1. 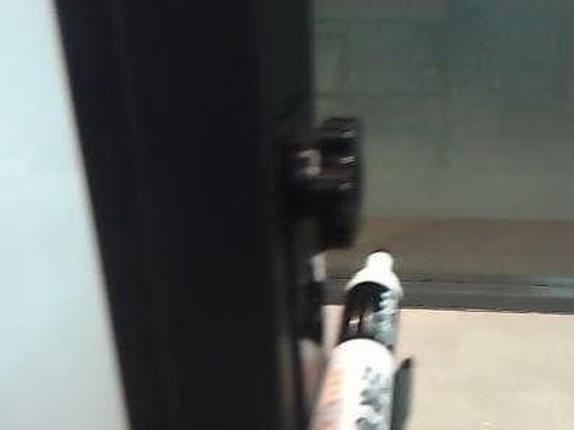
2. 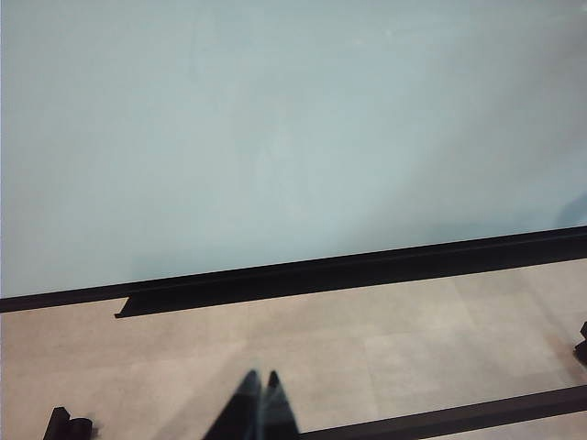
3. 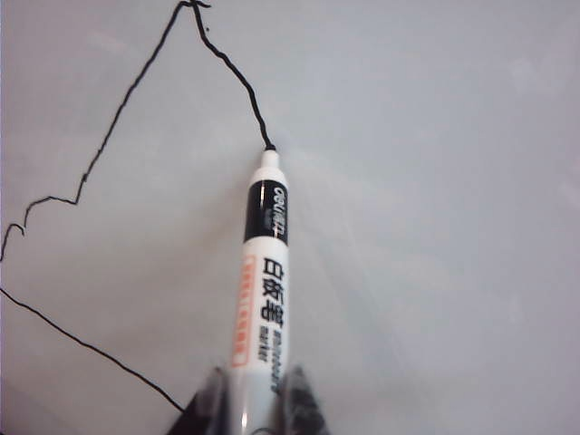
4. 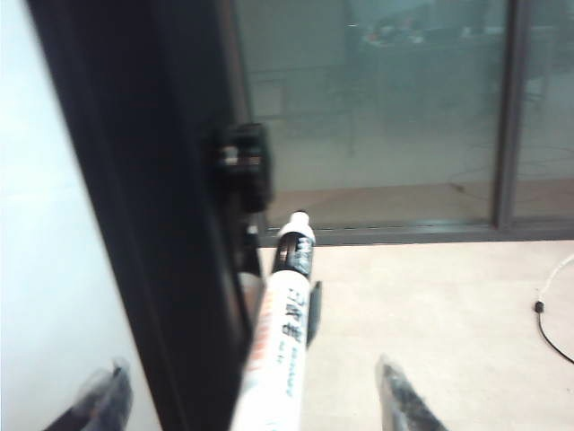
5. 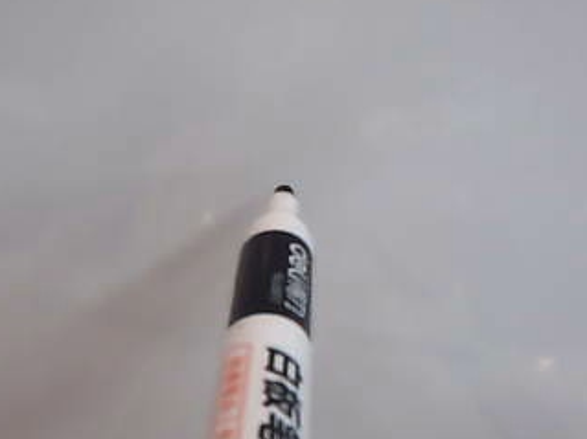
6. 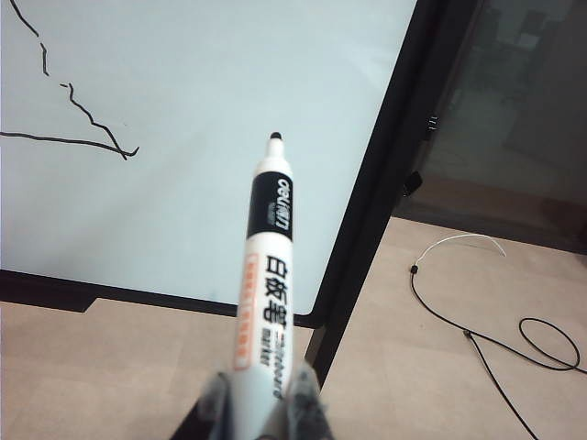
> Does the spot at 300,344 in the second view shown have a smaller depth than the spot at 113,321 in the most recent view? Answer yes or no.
Yes.
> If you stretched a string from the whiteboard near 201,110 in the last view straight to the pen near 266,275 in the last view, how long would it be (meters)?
0.250 meters.
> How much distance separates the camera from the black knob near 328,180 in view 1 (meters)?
0.101 meters.
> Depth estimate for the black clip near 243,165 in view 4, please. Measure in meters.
0.091 meters.
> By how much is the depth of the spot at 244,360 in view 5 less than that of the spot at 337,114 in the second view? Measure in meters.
0.336 meters.
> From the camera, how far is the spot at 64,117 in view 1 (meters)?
0.113 meters.
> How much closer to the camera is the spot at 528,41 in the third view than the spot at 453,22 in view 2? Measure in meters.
0.274 meters.
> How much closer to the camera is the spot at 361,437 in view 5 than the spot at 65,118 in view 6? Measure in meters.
0.086 meters.
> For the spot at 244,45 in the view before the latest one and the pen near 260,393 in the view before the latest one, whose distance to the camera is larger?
The spot at 244,45 in the view before the latest one.
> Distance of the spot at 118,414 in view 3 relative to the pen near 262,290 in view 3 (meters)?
0.228 meters.
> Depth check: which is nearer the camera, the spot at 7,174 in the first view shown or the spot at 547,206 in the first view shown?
The spot at 7,174 in the first view shown.
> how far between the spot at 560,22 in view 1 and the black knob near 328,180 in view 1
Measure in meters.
1.668 meters.
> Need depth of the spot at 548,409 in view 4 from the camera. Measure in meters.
1.047 meters.
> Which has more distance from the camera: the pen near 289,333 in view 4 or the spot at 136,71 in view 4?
The pen near 289,333 in view 4.
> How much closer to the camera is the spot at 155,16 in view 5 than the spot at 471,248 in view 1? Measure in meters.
1.571 meters.
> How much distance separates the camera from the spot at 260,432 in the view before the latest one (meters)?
0.110 meters.
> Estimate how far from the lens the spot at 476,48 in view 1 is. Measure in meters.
1.628 meters.
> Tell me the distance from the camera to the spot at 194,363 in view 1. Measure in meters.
0.109 meters.
